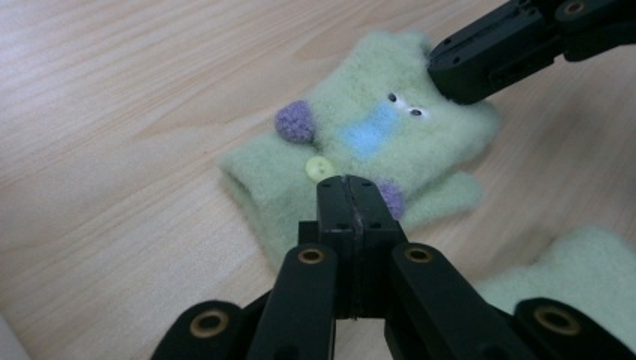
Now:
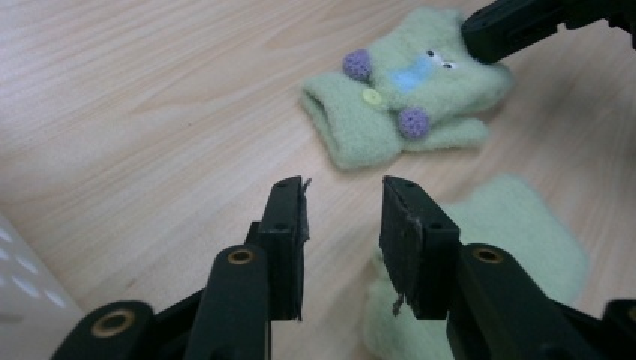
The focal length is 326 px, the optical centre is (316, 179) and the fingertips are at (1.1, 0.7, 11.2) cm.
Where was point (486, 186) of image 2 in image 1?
[572, 243]
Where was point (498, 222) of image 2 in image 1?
[592, 294]
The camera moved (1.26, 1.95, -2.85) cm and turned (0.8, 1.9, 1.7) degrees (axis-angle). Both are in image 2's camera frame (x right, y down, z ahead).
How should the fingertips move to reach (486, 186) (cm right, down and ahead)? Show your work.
Same point in image 1: (572, 243)
Lens distortion: small
Corrected for the turn = (572, 243) rotated by (-0.8, -1.9, -1.7) degrees = (557, 239)
Shift in x = 557 - 486 = 71 px
Pixels from centre = 557 - 316 = 241 px
Depth = (focal length · move right - pixels from centre · move ahead) / shift = (326 · 1.26 - 241 · (-2.85)) / 71 = (410.76 - (-686.85)) / 71 = 1097.61 / 71 = 15.5 cm
Right of the camera = (x - centre x) · depth / focal length = (486 - 316) · 15.5 / 326 = 8.1 cm
Down from the camera = (y - centre y) · depth / focal length = (186 - 179) · 15.5 / 326 = 0.3 cm
Offset = (right, down, depth) - fingertips = (8.1, 0.3, 15.5) - (1.1, 0.7, 11.2) = (7.0, -0.4, 4.3) cm
Is that point where the fingertips would close? no
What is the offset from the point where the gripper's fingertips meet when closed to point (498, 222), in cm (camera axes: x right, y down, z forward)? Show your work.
Same point in image 1: (592, 294)
Lens distortion: small
Corrected for the turn = (592, 294) rotated by (-0.8, -1.9, -1.7) degrees = (578, 288)
Shift in x = 578 - 498 = 80 px
Pixels from centre = 578 - 316 = 262 px
Depth = (focal length · move right - pixels from centre · move ahead) / shift = (326 · 1.26 - 262 · (-2.85)) / 80 = (410.76 - (-746.7)) / 80 = 1157.46 / 80 = 14.5 cm
Right of the camera = (x - centre x) · depth / focal length = (498 - 316) · 14.5 / 326 = 8.1 cm
Down from the camera = (y - centre y) · depth / focal length = (222 - 179) · 14.5 / 326 = 1.9 cm
Offset = (right, down, depth) - fingertips = (8.1, 1.9, 14.5) - (1.1, 0.7, 11.2) = (7.0, 1.2, 3.3) cm
Is that point where the fingertips would close? no
